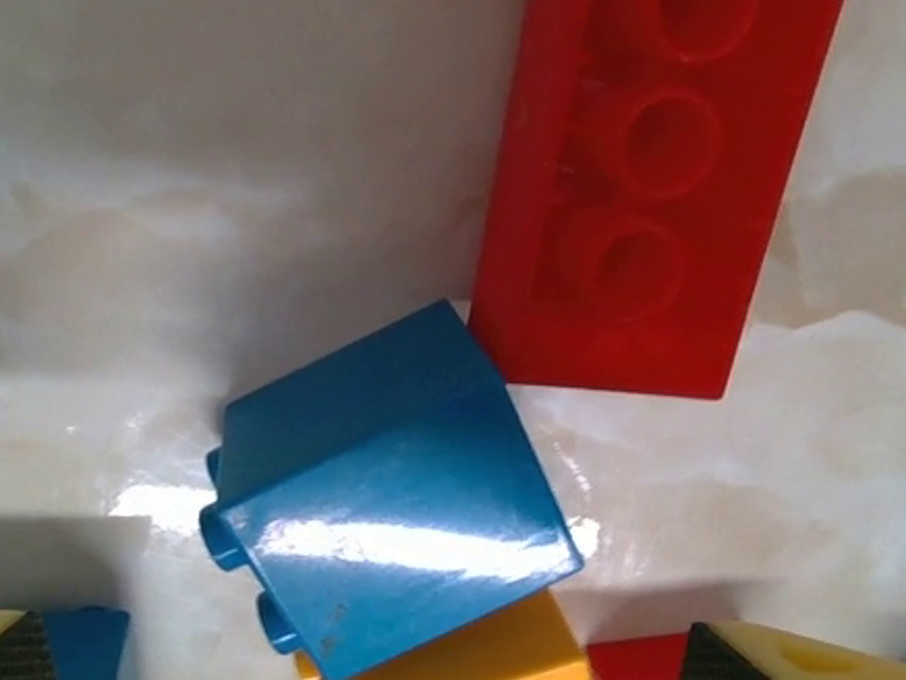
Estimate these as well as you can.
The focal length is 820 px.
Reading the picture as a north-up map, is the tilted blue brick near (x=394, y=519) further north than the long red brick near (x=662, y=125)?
no

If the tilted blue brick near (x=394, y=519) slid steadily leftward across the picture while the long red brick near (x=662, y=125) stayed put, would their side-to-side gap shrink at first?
no

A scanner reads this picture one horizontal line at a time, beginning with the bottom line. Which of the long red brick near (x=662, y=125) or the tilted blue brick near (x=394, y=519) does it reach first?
the tilted blue brick

